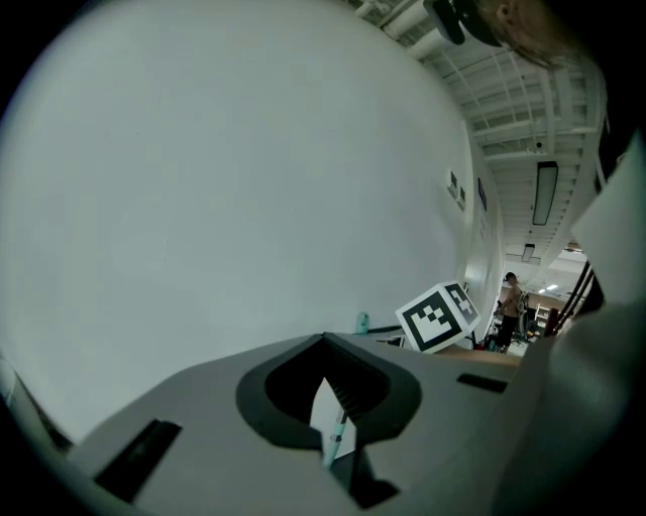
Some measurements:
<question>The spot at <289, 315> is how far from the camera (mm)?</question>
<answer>approx. 240mm</answer>
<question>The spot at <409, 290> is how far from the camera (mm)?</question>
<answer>approx. 391mm</answer>
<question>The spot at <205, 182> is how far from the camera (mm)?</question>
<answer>approx. 166mm</answer>
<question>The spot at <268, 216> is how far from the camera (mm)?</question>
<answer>approx. 211mm</answer>
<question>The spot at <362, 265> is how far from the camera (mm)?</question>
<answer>approx. 298mm</answer>
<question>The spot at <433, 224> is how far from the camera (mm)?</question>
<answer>approx. 428mm</answer>
